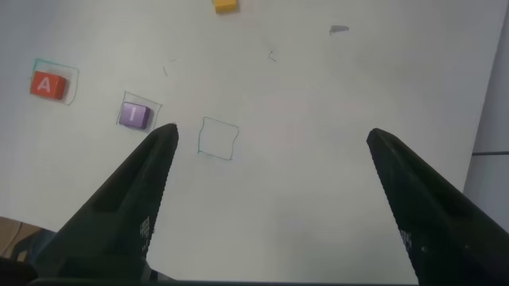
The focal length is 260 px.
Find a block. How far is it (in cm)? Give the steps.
Pixel: (48, 83)
Opposite edges: (45, 97), (51, 74)
Size in the image = √((51 − 45)² + (97 − 74)²) = 24 px
Actual size ≈ 3.0 cm
Depth = focal length × actual size ÷ size in the image = 260 × 3.0 ÷ 24 = 32.5 cm
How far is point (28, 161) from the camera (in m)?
0.331
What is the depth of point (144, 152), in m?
0.099
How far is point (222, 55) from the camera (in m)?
0.355
